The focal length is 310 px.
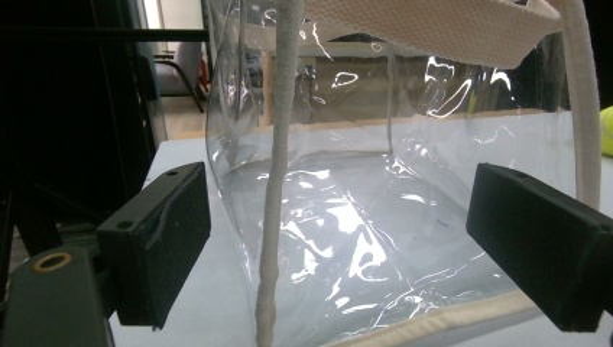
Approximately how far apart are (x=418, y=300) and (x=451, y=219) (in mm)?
105

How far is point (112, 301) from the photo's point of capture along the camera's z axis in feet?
0.202

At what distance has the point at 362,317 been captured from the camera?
179 millimetres

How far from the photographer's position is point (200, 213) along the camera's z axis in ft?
0.296

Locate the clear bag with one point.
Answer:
(376, 217)

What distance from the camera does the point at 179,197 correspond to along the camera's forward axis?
0.078 metres

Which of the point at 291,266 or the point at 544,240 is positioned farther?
the point at 291,266

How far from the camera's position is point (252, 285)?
201 millimetres

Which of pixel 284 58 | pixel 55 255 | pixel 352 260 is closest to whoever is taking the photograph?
pixel 55 255

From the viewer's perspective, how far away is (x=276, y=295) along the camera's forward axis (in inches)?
7.61

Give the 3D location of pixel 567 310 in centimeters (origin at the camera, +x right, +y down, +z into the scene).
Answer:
(6.1, 3.2, 7.2)

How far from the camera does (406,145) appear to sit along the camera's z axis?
435 mm

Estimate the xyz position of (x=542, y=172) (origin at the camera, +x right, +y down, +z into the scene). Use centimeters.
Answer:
(28.3, 0.0, 36.9)

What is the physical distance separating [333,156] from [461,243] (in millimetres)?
187

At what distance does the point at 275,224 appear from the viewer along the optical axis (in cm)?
12.2

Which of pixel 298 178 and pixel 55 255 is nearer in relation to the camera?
pixel 55 255

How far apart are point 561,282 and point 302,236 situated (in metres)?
0.186
